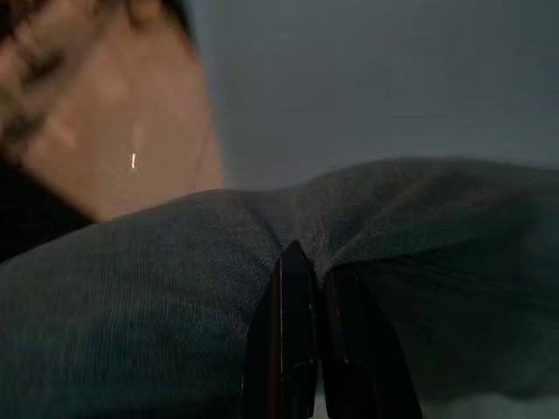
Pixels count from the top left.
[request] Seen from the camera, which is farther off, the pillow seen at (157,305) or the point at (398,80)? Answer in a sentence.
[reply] Comparing the pillow seen at (157,305) with the point at (398,80), the object at greater depth is the point at (398,80).
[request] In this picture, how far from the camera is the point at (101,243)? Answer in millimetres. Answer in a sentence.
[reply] In camera coordinates, the point at (101,243) has a depth of 120 mm.
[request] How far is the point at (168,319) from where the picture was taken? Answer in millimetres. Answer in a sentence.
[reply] From where the picture was taken, the point at (168,319) is about 94 mm away.
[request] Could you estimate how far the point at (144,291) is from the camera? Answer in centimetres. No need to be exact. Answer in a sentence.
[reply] In this image, the depth of the point at (144,291) is roughly 10 cm.
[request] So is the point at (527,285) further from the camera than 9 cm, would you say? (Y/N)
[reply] Y
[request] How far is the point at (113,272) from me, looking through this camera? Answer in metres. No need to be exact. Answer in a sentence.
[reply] In this image, the depth of the point at (113,272) is roughly 0.11 m.
